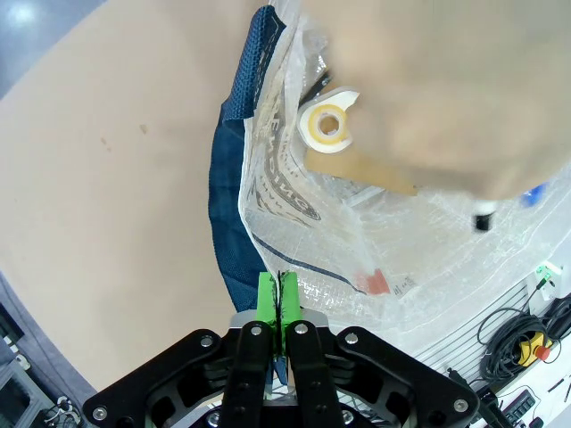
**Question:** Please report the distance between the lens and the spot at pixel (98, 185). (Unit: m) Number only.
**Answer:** 0.382

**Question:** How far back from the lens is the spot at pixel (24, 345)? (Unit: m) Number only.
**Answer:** 1.416

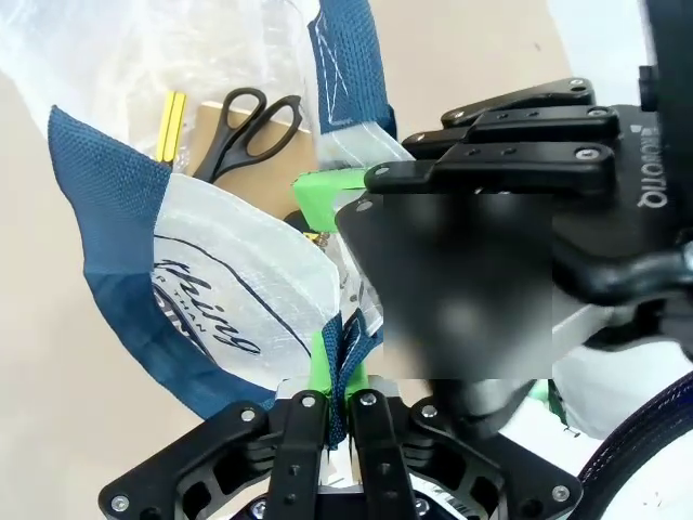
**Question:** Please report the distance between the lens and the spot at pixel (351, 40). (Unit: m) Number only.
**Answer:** 0.112

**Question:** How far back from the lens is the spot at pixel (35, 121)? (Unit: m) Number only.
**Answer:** 0.286

